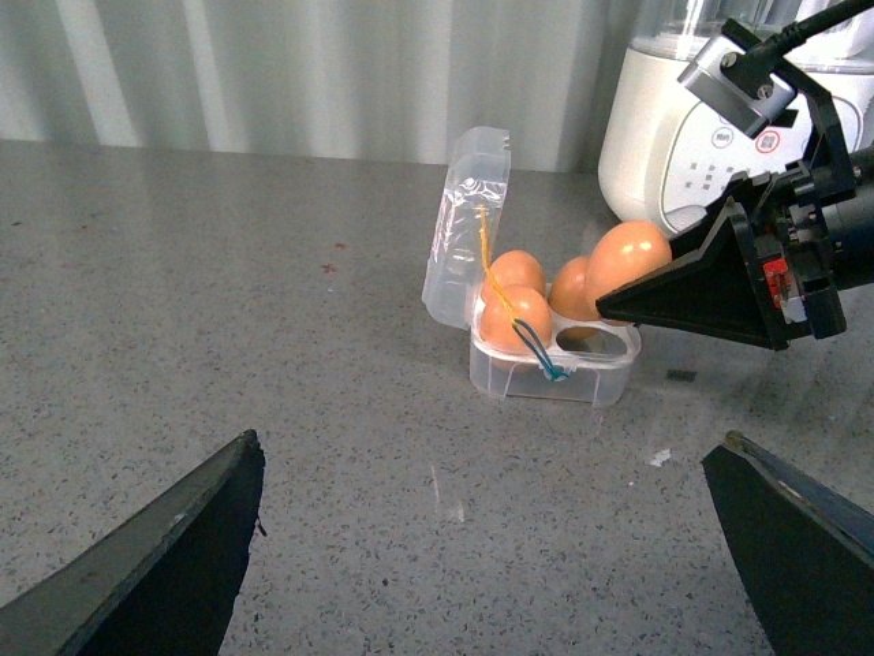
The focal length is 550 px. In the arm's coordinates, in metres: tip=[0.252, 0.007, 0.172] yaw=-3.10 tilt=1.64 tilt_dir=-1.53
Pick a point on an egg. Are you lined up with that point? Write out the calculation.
Egg: pixel (635, 249)
Spot straight below the gripper: below the picture
Offset right in the picture ≈ 0.095 m
Offset up in the picture ≈ 0.190 m
Picture right, in the arm's axes = (cos(yaw), sin(yaw)) = (cos(-3.10), sin(-3.10)) = (-0.999, -0.042)
Picture up, in the arm's axes = (-sin(yaw), cos(yaw)) = (0.042, -0.999)
Move = offset right · picture right + offset up · picture up = 0.095 · (-0.999, -0.042) + 0.190 · (0.042, -0.999) = (-0.087, -0.194) m
Target = tip + move = (0.252, 0.007) + (-0.087, -0.194) = (0.165, -0.187) m
Length of the move = √((-0.087)² + (-0.194)²) = 0.213 m
Lined up (within 0.02 m)? 0.213 ≥ 0.02, so no
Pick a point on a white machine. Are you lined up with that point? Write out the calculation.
White machine: pixel (672, 156)
Spot straight below the gripper: below the picture
Offset right in the picture ≈ 0.191 m
Offset up in the picture ≈ 0.394 m
Picture right, in the arm's axes = (cos(yaw), sin(yaw)) = (cos(-3.10), sin(-3.10)) = (-0.999, -0.042)
Picture up, in the arm's axes = (-sin(yaw), cos(yaw)) = (0.042, -0.999)
Move = offset right · picture right + offset up · picture up = 0.191 · (-0.999, -0.042) + 0.394 · (0.042, -0.999) = (-0.174, -0.402) m
Target = tip + move = (0.252, 0.007) + (-0.174, -0.402) = (0.078, -0.395) m
Length of the move = √((-0.174)² + (-0.402)²) = 0.438 m
Lined up (within 0.02 m)? 0.438 ≥ 0.02, so no
